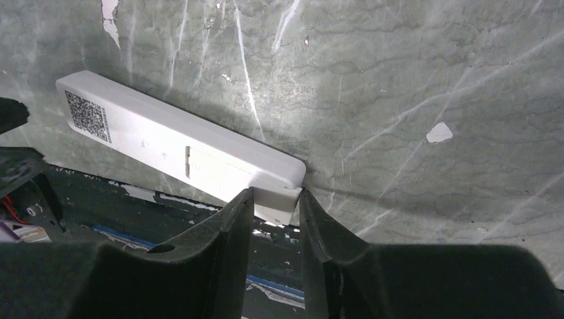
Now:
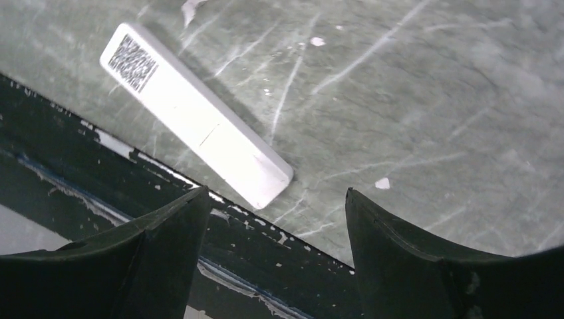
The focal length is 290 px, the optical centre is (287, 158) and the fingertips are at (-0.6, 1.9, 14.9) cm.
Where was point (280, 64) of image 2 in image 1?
[219, 34]
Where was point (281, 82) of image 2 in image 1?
[234, 56]
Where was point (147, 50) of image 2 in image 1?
[87, 98]
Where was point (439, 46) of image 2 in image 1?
out of view
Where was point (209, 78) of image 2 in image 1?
[168, 92]
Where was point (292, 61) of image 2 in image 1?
[230, 24]
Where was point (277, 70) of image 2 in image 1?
[221, 44]
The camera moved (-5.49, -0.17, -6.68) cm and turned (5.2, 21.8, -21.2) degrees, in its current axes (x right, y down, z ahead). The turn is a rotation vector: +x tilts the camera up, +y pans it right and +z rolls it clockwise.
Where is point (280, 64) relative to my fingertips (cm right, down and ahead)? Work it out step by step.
In image 1: (219, 34)
Lens distortion: small
Corrected for the turn = (219, 34) rotated by (-5.2, -21.8, 21.2) degrees = (148, 10)
Parallax in x = 148 - 280 = -132 px
Pixels from centre = 148 - 287 = -139 px
Depth = (focal length · move right - pixels from centre · move ahead) / parallax = (290 · (-5.49) - (-139) · (-6.68)) / (-132) = (-1592.1 - 928.52) / (-132) = -2520.62 / (-132) = 19.1 cm
Right of the camera = (x - centre x) · depth / focal length = (280 - 287) · 19.1 / 290 = -0.5 cm
Down from the camera = (y - centre y) · depth / focal length = (64 - 158) · 19.1 / 290 = -6.2 cm
Offset = (right, down, depth) - fingertips = (-0.5, -6.2, 19.1) - (-0.6, 1.9, 14.9) = (0.1, -8.1, 4.2) cm
Is that point where the fingertips would close? no
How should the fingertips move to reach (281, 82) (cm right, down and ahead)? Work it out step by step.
In image 1: (234, 56)
Lens distortion: small
Corrected for the turn = (234, 56) rotated by (-5.2, -21.8, 21.2) degrees = (155, 39)
Parallax in x = 155 - 281 = -126 px
Pixels from centre = 155 - 287 = -132 px
Depth = (focal length · move right - pixels from centre · move ahead) / parallax = (290 · (-5.49) - (-132) · (-6.68)) / (-126) = (-1592.1 - 881.76) / (-126) = -2473.86 / (-126) = 19.6 cm
Right of the camera = (x - centre x) · depth / focal length = (281 - 287) · 19.6 / 290 = -0.4 cm
Down from the camera = (y - centre y) · depth / focal length = (82 - 158) · 19.6 / 290 = -5.1 cm
Offset = (right, down, depth) - fingertips = (-0.4, -5.1, 19.6) - (-0.6, 1.9, 14.9) = (0.2, -7.0, 4.7) cm
Is that point where the fingertips would close? no
